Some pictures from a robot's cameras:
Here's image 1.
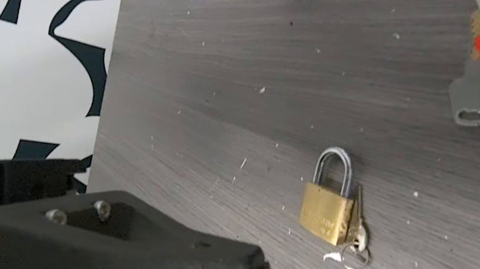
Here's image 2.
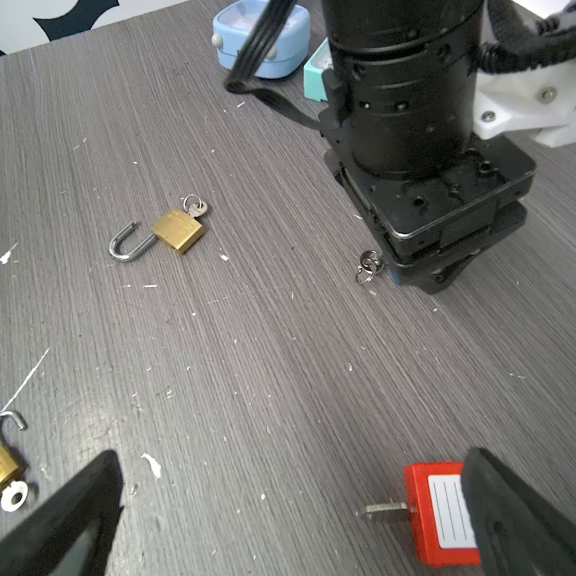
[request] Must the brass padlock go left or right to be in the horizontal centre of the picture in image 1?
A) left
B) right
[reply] A) left
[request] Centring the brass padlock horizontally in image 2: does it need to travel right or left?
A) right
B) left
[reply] A) right
